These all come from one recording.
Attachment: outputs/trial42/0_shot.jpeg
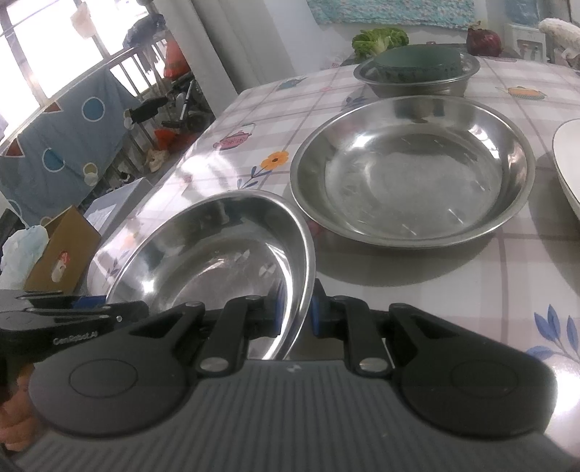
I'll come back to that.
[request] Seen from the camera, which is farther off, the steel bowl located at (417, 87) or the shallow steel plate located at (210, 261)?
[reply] steel bowl
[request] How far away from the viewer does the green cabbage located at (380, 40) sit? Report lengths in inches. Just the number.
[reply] 21.4
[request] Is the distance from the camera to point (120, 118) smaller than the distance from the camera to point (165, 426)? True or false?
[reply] false
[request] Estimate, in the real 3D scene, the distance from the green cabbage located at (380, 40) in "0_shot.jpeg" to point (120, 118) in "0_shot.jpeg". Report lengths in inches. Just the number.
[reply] 88.0
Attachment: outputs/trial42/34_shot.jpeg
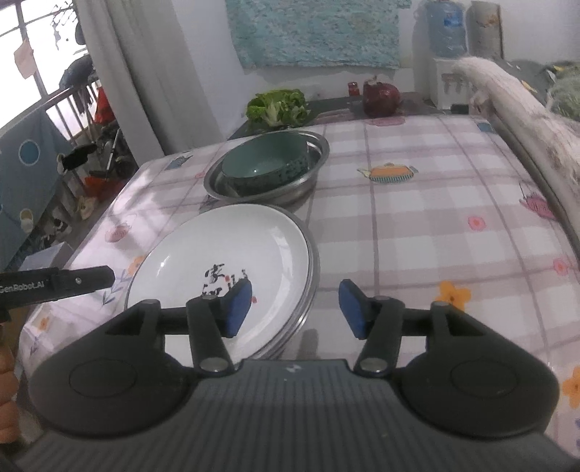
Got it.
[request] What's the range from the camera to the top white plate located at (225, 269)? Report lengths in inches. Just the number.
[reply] 10.2
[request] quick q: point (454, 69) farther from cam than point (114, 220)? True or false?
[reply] true
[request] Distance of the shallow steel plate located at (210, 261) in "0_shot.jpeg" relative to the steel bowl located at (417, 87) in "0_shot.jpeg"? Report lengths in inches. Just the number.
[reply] 10.2
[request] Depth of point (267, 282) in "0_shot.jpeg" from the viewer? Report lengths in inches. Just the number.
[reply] 6.6
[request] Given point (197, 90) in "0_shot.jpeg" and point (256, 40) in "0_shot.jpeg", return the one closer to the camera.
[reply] point (256, 40) in "0_shot.jpeg"
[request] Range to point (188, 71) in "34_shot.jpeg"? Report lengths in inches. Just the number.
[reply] 56.7
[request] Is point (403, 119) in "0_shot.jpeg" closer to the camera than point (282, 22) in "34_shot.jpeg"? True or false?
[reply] true
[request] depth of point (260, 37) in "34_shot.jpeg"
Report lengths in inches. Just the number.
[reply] 66.1
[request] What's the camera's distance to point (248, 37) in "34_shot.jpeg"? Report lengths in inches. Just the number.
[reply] 67.3
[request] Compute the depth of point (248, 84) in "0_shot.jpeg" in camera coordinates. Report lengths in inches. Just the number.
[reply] 61.7
